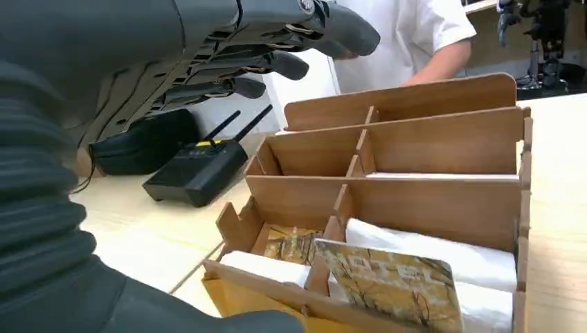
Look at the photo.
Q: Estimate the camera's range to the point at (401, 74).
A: 0.790 m
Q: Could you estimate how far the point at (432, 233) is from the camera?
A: 0.198 m
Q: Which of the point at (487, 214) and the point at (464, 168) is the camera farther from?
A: the point at (464, 168)
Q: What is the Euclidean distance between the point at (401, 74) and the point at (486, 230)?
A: 0.697 m
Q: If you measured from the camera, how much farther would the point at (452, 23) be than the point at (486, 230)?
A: 0.504 m
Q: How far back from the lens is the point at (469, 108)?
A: 0.210 m
